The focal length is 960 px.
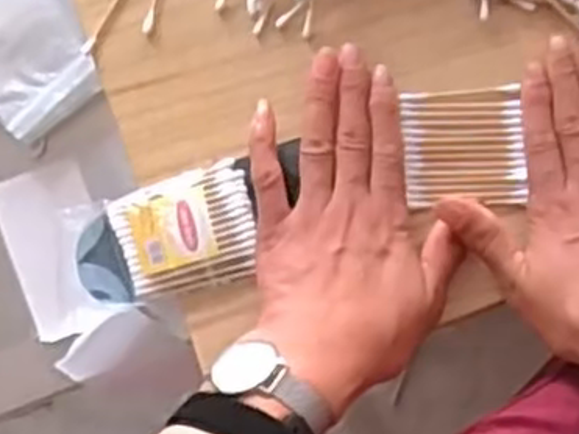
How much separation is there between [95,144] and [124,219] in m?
0.097

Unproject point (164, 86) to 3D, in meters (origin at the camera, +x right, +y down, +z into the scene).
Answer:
(-0.070, -0.075, 0.570)

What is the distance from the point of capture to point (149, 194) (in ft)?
1.814

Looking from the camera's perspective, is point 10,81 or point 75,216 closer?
point 75,216

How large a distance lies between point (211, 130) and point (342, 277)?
0.127m

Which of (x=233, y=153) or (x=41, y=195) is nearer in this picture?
(x=233, y=153)

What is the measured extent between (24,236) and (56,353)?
0.253ft

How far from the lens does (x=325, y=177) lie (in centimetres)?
52.4

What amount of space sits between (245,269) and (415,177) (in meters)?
0.107

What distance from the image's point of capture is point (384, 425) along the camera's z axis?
103.3cm

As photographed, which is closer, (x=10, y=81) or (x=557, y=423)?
(x=557, y=423)

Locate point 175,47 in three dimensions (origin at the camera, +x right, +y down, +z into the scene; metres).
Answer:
(-0.064, -0.098, 0.572)

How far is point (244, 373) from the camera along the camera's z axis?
44.0cm

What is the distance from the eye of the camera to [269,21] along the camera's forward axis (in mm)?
564

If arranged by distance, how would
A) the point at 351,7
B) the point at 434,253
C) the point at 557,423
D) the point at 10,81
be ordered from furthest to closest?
the point at 10,81 > the point at 351,7 > the point at 434,253 > the point at 557,423

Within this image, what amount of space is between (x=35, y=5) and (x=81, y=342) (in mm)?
213

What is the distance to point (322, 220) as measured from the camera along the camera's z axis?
50.9cm

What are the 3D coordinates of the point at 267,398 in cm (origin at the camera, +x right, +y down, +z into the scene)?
(-0.9, 8.0, 43.1)

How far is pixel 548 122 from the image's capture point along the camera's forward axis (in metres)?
0.517

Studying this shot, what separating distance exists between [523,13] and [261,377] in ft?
0.859

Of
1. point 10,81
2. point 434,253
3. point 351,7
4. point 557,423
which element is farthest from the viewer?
point 10,81

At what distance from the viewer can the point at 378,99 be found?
537 millimetres

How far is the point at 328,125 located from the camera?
53.2 centimetres
